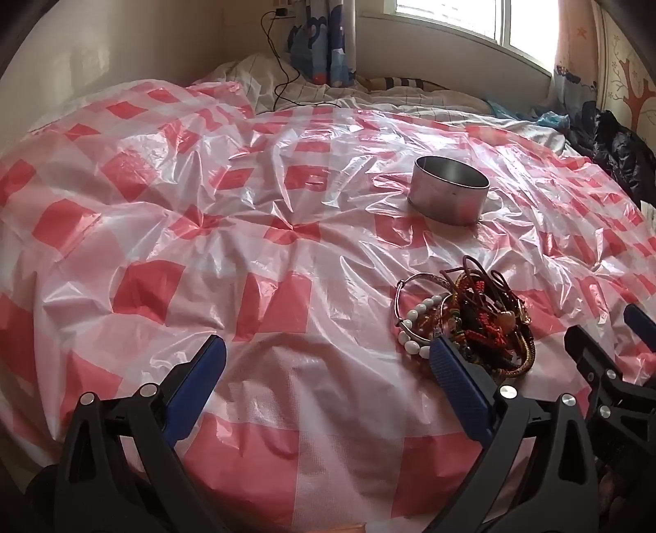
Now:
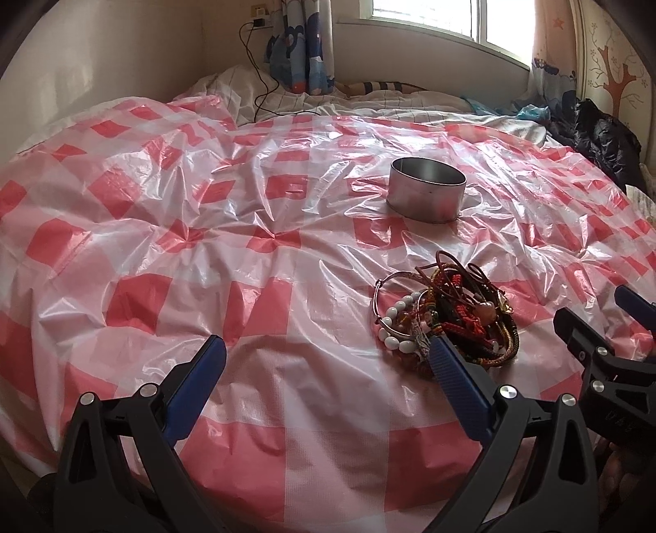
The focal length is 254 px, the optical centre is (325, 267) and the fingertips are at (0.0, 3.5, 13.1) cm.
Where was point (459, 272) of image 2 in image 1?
[483, 278]
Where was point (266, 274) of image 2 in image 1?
[284, 267]
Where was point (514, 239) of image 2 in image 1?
[533, 248]
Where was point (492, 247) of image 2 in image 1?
[512, 254]
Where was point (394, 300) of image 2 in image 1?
[415, 303]
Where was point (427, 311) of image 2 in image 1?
[450, 317]
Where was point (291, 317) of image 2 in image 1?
[310, 315]
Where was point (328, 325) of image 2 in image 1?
[348, 325]
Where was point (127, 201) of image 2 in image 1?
[141, 184]
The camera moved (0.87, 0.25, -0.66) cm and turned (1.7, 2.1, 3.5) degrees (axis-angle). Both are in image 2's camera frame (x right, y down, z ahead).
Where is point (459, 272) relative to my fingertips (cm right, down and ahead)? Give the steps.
In image 1: (483, 278)
Lens distortion: too large to triangulate
Estimated depth: about 16.1 cm
Right of the camera: about 9.5 cm
Down from the camera: about 0.3 cm
From the fingertips = (right, down, depth) - fingertips = (9.5, 0.3, 16.1) - (0.0, 3.5, 13.1) = (9.5, -3.2, 3.0) cm
If I closed now, would that point be between the fingertips? no
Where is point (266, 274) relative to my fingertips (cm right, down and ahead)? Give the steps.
In image 1: (284, 267)
Lens distortion: small
Without the rotation = (284, 267) rotated by (-1.7, -2.1, -3.5) degrees = (275, 277)
Parallax in x = 275 - 266 = 9 px, too small to triangulate
Estimated depth: about 19.5 cm
Right of the camera: about -4.7 cm
Down from the camera: about 0.6 cm
From the fingertips = (right, down, depth) - fingertips = (-4.7, 0.6, 19.5) - (0.0, 3.5, 13.1) = (-4.7, -2.9, 6.4) cm
If I closed now, would that point be between the fingertips? no
